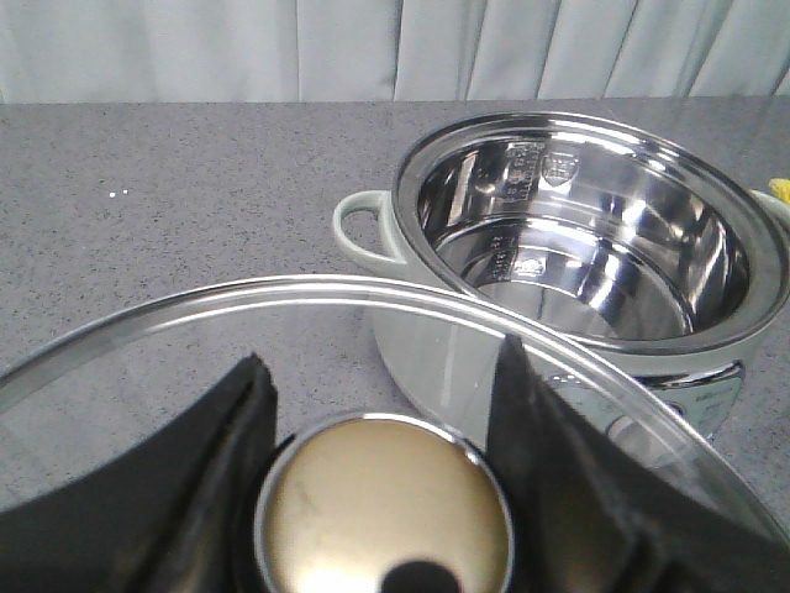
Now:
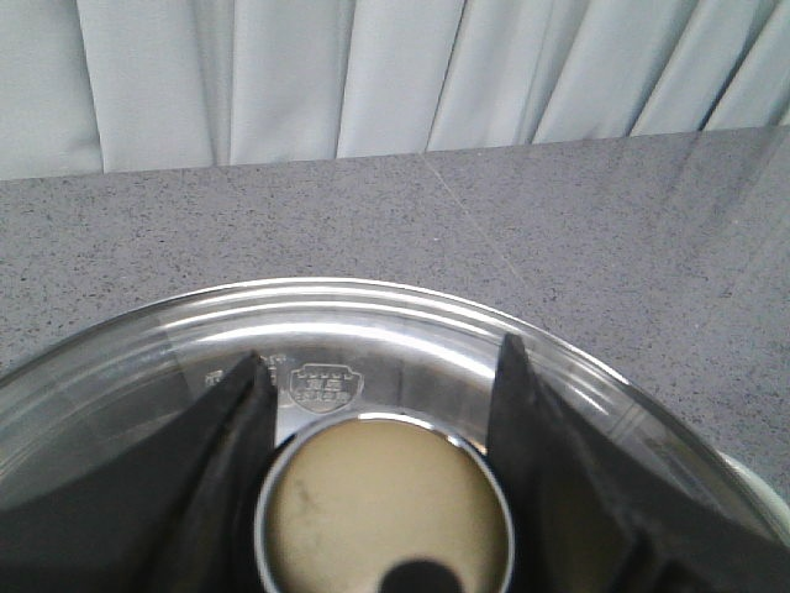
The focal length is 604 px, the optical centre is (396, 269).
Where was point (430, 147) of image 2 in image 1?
[606, 94]
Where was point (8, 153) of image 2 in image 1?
[347, 81]
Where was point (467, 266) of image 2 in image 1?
hidden
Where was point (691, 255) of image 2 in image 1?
out of view
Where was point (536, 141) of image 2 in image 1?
[691, 94]
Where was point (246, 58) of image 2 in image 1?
[492, 24]
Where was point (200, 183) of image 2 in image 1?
[451, 106]
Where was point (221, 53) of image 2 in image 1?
[477, 21]
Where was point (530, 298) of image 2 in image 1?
hidden
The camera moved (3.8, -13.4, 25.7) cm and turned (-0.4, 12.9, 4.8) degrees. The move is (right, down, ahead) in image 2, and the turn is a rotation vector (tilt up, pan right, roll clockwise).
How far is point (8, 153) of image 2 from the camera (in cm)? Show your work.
Match in image 1: (347, 81)
Lens distortion: small
Corrected for the turn = (347, 81) rotated by (0.4, -12.9, -4.8) degrees = (188, 78)
Parallax in x = 188 − 8 = 180 px
Pixels from centre = 188 − 396 = -208 px
Depth = (focal length × move right − pixels from centre × move ahead) / parallax = (604 × 3.8 − (-208) × 25.7) / 180 = (2295.2 − (-5345.6)) / 180 = 7640.8 / 180 = 42.4 cm
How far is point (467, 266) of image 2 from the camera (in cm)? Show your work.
Match in image 1: hidden, so can't triangulate
Depth ≈ 46.2 cm
